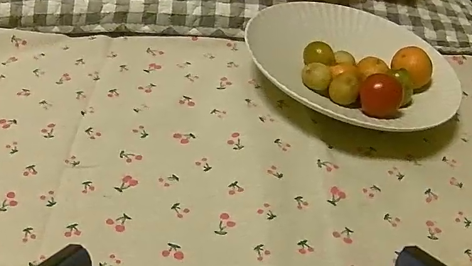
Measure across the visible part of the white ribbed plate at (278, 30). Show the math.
Actual size ≈ 20.6 cm
Edge pixels: (245, 30), (460, 102)
Size in pixels = √((460 - 245)² + (102 - 30)²) = 227 px
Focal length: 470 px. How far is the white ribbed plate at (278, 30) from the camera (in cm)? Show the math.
Depth = focal length · actual size / size in pixels = 470 · 20.6 / 227 = 42.7 cm
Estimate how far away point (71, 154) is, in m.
0.335
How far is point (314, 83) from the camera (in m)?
0.397
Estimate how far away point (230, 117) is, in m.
0.382
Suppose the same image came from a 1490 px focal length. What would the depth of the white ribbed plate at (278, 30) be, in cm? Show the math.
Depth = focal length · actual size / size in pixels = 1490 · 20.6 / 227 = 135.2 cm
